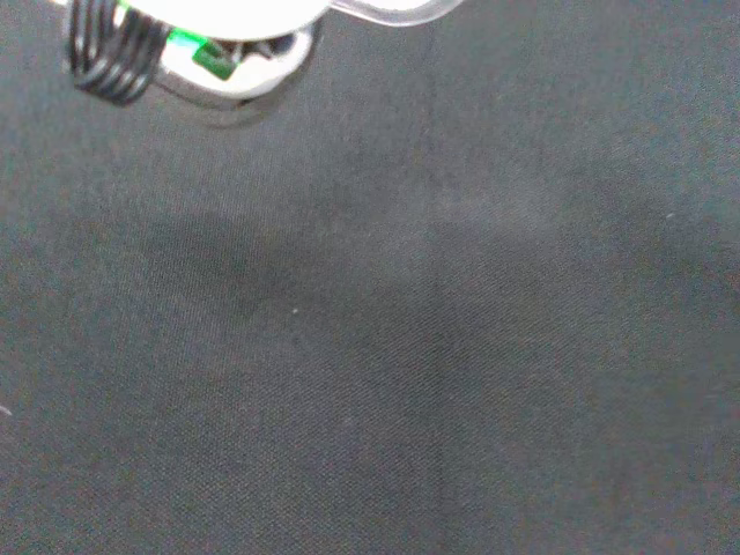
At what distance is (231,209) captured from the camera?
0.615ft

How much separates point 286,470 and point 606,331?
0.288 ft

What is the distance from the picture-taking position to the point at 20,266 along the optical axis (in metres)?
0.174

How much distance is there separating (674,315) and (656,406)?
27 mm

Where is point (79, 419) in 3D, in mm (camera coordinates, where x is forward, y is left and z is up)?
(159, 66, -31)

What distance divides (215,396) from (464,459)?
0.195ft

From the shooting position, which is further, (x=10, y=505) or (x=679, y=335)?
(x=679, y=335)

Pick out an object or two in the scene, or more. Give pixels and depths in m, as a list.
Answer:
- cloth (404,346): 0.175 m

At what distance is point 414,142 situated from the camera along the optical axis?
0.204m

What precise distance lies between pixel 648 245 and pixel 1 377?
0.166 meters

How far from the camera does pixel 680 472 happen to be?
0.550 feet

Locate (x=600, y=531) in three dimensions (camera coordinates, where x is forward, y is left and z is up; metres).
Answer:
(0.159, -0.051, -0.057)

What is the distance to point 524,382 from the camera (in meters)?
0.174

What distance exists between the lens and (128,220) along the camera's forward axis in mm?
183

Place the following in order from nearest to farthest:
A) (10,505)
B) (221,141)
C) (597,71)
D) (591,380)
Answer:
(10,505), (591,380), (221,141), (597,71)

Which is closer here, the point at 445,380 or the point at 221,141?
the point at 445,380

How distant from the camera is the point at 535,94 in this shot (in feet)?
0.712

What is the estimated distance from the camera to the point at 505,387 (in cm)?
17.2
